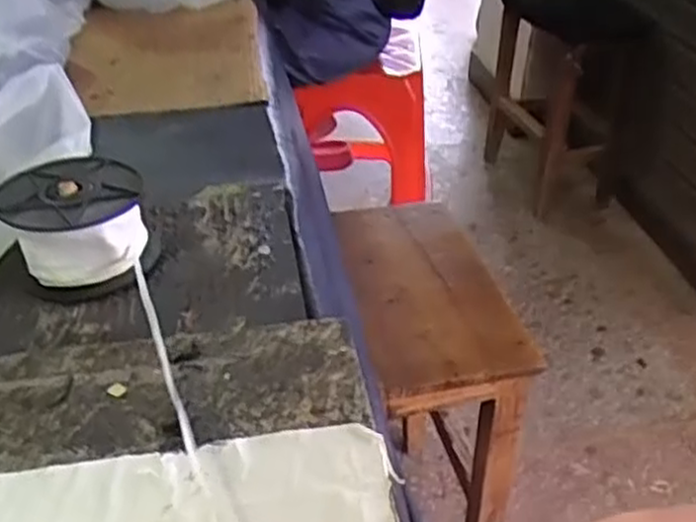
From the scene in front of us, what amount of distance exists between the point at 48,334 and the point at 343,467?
212 millimetres

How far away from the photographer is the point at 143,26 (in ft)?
3.166

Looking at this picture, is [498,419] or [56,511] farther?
[498,419]

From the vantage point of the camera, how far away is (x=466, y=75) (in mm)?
2715

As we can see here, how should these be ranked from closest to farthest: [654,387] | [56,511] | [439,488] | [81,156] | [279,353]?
1. [56,511]
2. [279,353]
3. [81,156]
4. [439,488]
5. [654,387]

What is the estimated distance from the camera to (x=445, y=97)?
260.1cm

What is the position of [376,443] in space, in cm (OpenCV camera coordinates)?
(1.5, 9.6, 40.2)

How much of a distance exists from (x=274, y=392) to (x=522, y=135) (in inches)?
74.24

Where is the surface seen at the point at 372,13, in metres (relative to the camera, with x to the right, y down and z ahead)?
(0.045, -0.457, 1.410)

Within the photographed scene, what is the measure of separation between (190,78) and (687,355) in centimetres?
121.8

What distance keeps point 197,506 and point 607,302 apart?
4.872ft

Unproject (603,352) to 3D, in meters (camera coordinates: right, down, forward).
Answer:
(0.528, 0.189, 1.557)

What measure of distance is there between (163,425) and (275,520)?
3.45 inches

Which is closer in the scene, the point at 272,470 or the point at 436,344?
the point at 272,470

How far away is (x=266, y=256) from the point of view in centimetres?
54.9

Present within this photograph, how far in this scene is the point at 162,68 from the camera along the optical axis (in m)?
0.833

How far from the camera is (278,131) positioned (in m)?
0.743

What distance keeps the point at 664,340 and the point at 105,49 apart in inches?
49.57

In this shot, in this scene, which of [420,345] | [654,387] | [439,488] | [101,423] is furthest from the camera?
[654,387]

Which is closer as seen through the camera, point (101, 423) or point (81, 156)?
point (101, 423)

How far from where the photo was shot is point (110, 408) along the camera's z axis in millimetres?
425

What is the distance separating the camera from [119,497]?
377 millimetres

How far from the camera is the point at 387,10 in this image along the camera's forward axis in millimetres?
1436
